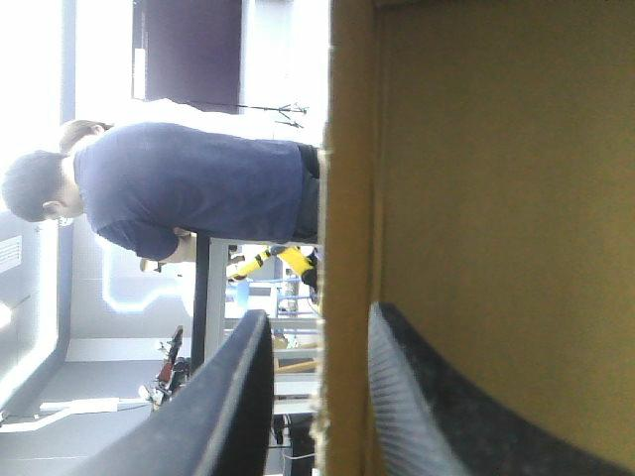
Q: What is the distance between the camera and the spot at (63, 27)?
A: 4.07m
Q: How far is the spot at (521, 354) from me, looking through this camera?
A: 0.17m
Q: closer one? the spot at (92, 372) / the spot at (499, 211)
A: the spot at (499, 211)
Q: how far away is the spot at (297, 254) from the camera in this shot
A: 4.67m
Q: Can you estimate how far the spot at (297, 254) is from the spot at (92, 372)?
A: 2.43m
